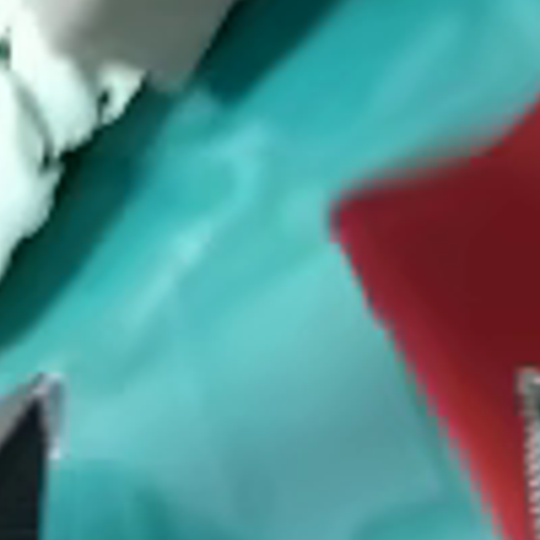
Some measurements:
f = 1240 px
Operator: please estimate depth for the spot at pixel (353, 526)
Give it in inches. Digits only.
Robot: 14.4
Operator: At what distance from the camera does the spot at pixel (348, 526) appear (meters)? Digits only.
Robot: 0.366
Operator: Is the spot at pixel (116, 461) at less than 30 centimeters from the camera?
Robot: no
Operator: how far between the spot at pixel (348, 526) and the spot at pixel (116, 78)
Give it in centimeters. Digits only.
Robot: 18.0
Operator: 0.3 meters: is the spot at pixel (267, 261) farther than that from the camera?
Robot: yes
